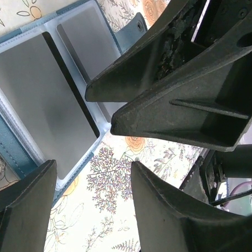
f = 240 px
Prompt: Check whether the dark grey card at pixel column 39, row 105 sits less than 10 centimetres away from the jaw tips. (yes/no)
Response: Yes

